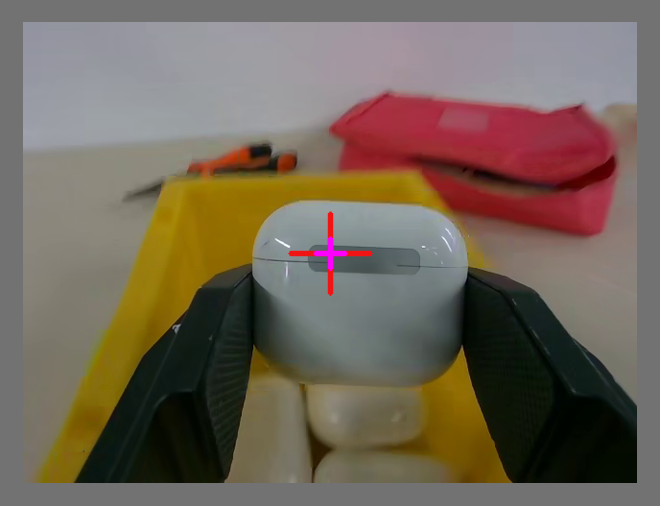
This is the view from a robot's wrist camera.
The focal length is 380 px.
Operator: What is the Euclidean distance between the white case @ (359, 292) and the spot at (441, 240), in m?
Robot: 0.022
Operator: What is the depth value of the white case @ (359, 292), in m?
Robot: 0.085
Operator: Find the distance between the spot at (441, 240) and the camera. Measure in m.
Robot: 0.085
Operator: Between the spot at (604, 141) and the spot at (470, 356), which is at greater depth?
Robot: spot at (604, 141)
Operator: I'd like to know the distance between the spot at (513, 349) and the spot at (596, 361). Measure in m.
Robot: 0.012
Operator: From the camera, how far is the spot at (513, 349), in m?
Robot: 0.068
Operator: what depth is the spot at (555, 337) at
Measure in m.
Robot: 0.062
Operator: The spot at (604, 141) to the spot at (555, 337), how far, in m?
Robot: 0.338
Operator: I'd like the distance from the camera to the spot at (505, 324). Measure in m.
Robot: 0.072
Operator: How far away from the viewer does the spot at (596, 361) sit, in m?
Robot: 0.061
